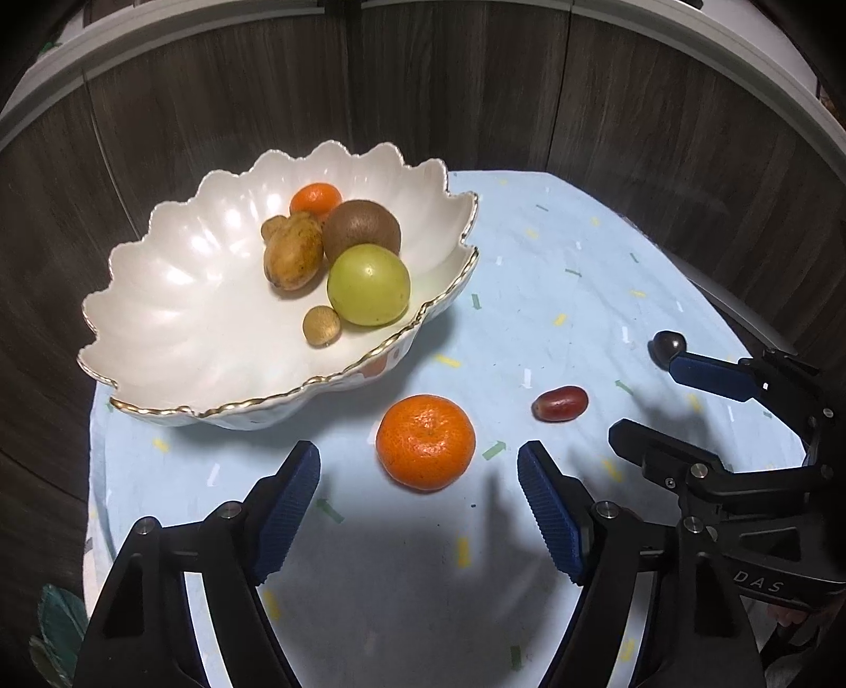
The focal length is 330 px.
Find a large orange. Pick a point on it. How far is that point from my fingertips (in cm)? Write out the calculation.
Where the fingertips would meet: pixel (418, 444), depth: about 13.1 cm
Large orange: pixel (424, 438), depth: about 13.5 cm
Ahead = object depth - fingertip depth = 13.5 - 13.1 = 0.4 cm
Right of the fingertips: about 0.3 cm
Down from the fingertips: about -0.2 cm
Straight-line distance = sqrt(ahead^2 + right^2 + down^2) = sqrt(0.4^2 + 0.3^2 + (-0.2)^2) = 0.5 cm
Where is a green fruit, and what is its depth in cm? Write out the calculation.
Location: (368, 287)
Edge pixels: (327, 284), (410, 284)
Span in pixels = 410 - 327 = 83 px
Physical span: about 4.6 cm
Distance = focal length * physical span / span in pixels = 330 * 4.6 / 83 = 18.3 cm
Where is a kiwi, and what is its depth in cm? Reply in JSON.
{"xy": [353, 223], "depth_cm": 19.3}
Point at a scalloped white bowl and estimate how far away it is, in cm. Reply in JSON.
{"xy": [189, 323], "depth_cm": 20.2}
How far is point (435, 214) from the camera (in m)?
0.22
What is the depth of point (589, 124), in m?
0.31
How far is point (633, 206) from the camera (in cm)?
35.9
